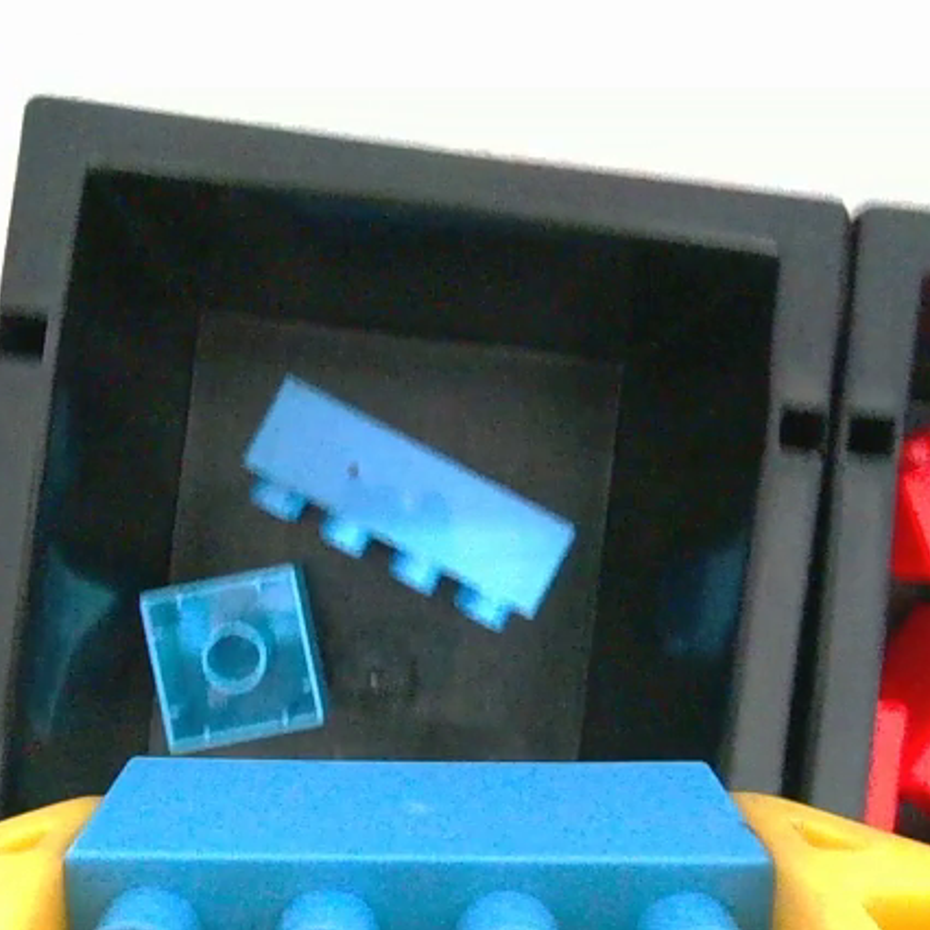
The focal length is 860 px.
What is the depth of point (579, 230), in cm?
12.7
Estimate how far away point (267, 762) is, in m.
0.084
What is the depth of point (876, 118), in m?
0.204
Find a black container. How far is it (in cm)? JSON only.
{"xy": [614, 343], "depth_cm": 18.2}
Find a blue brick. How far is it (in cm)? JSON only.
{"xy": [232, 645], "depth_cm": 17.6}
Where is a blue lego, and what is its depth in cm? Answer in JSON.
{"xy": [343, 904], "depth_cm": 6.9}
